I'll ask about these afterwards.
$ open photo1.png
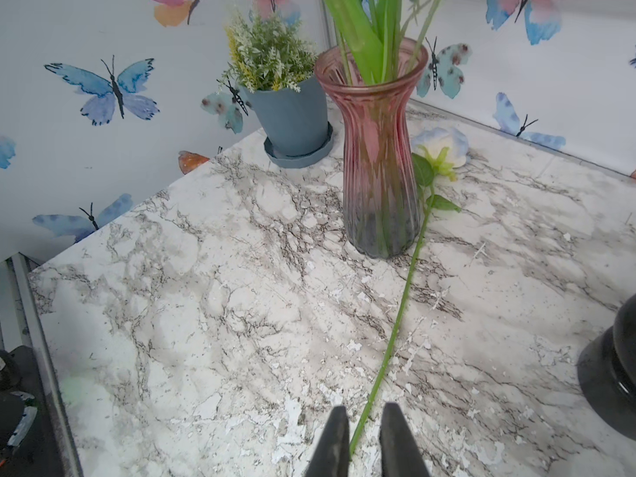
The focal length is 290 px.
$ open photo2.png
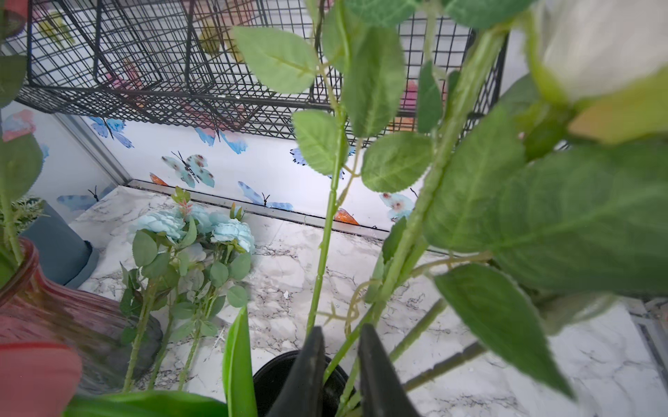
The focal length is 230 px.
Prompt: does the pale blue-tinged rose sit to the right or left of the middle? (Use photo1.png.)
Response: right

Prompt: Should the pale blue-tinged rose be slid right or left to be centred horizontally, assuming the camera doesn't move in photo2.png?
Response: right

